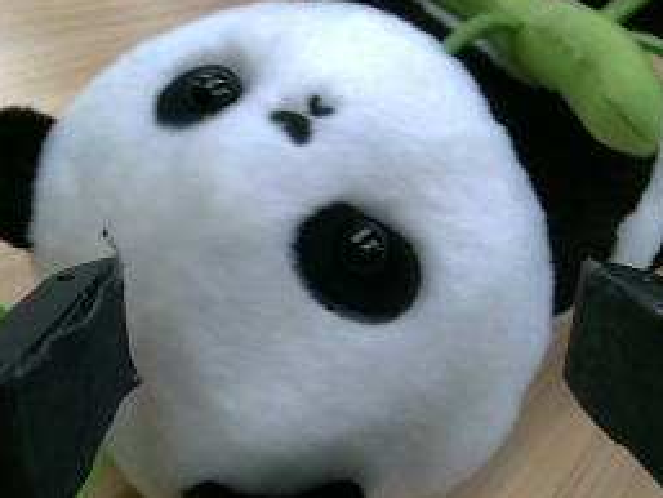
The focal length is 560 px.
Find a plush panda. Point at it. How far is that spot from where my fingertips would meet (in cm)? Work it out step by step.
Where the fingertips would meet: at (341, 291), depth ~ 11.2 cm
Plush panda: at (285, 158), depth ~ 10.7 cm
Forward = object depth - fingertip depth = 10.7 - 11.2 = -0.5 cm
Right of the fingertips ~ -1.1 cm
Down from the fingertips ~ -2.5 cm
Total distance = sqrt(forward**2 + right**2 + down**2) = sqrt((-0.5)**2 + (-1.1)**2 + (-2.5)**2) = 2.8 cm
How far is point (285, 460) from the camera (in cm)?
11.1
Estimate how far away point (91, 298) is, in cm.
7.8
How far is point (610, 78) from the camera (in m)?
0.119
